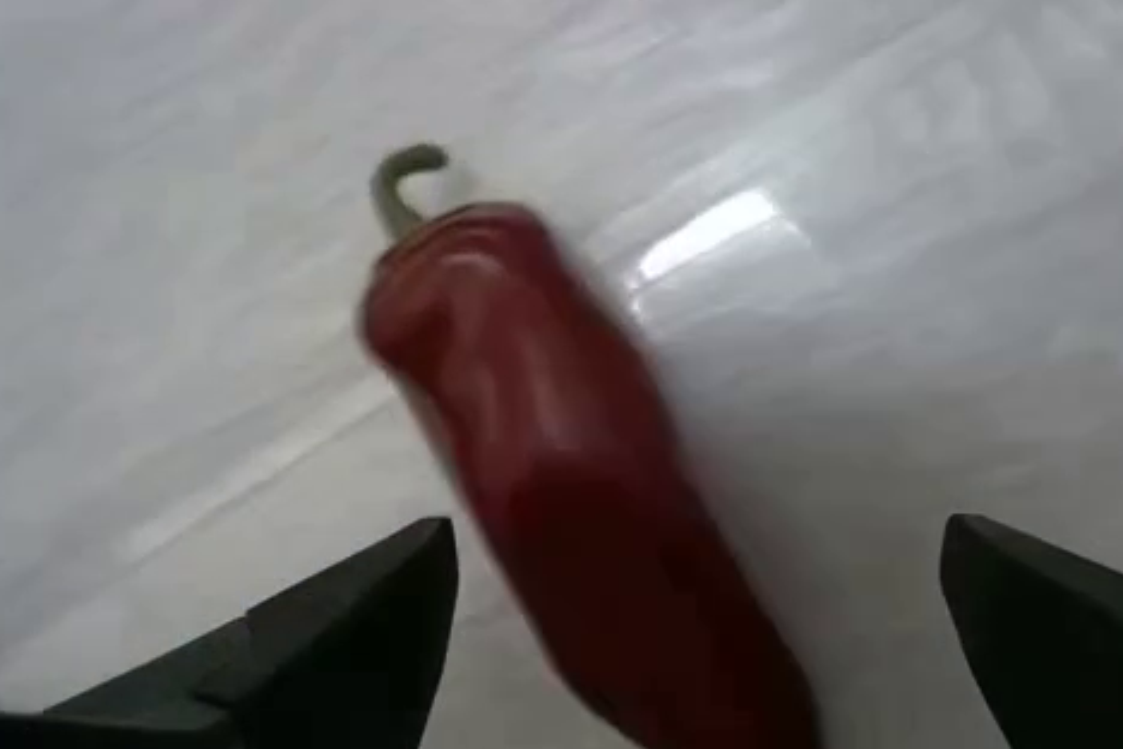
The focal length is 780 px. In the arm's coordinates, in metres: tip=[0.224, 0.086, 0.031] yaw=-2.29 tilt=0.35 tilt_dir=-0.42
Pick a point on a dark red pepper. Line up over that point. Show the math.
Dark red pepper: at (581, 500)
Going straight down, the gripper lands at: (699, 546)
Offset right in the picture ≈ -0.017 m
Offset up in the picture ≈ 0.008 m
Picture right, in the arm's axes = (cos(yaw), sin(yaw)) = (cos(-2.29), sin(-2.29)) = (-0.659, -0.752)
Picture up, in the arm's axes = (-sin(yaw), cos(yaw)) = (0.752, -0.659)
Move = offset right × picture right + offset up × picture up = -0.017 × (-0.659, -0.752) + 0.008 × (0.752, -0.659) = (0.017, 0.008) m
Target = tip + move = (0.224, 0.086) + (0.017, 0.008) = (0.241, 0.094) m
Length of the move = √(0.017² + 0.008²) = 0.019 m
Lined up to begin with (within 0.02 m)? 0.019 < 0.02, so yes
